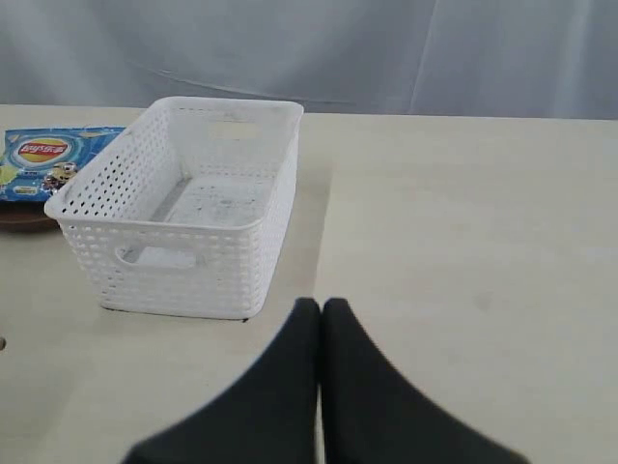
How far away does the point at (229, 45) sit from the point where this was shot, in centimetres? It's 100.4 cm away.
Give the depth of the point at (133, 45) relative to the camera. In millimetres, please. Maybe 1014 mm.
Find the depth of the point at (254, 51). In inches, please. 39.6 in, roughly.
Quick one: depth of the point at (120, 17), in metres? I'd estimate 0.984 m.
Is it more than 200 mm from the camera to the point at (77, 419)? yes
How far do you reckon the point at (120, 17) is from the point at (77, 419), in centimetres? Just about 90.5 cm.
